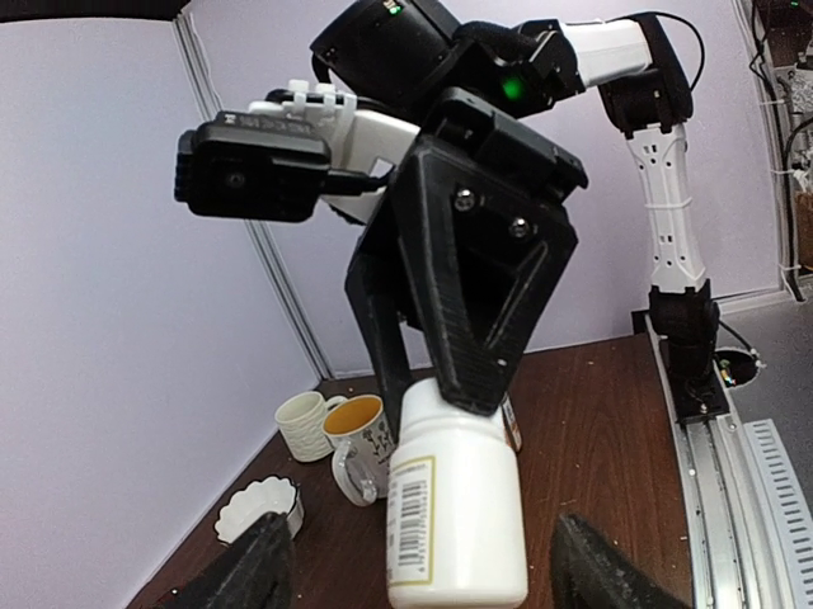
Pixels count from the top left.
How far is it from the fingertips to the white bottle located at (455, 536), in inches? 0.6 inches.
